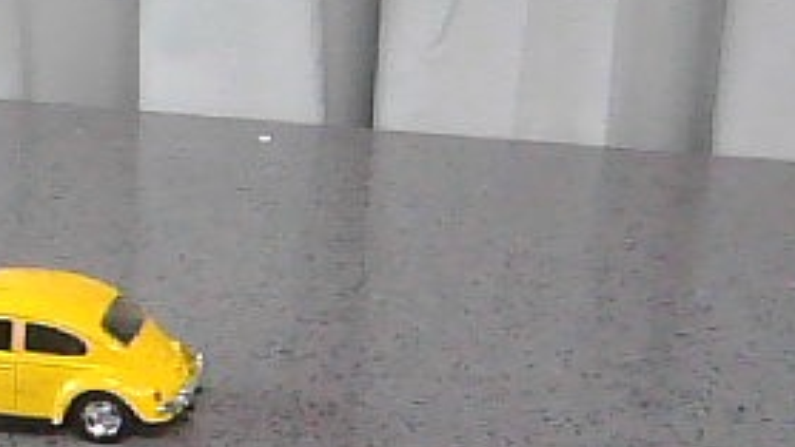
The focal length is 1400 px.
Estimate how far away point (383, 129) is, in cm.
76.8
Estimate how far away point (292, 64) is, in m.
0.768
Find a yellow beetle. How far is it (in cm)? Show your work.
Position in the image: (52, 345)
Edge pixels: (7, 415), (21, 267)
Apparent size = sqrt((21 - 7)^2 + (415 - 267)^2) = 149 px
Actual size: about 4.5 cm
Depth = focal length * actual size / apparent size = 1400 * 4.5 / 149 = 42.3 cm
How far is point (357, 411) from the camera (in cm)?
44.5
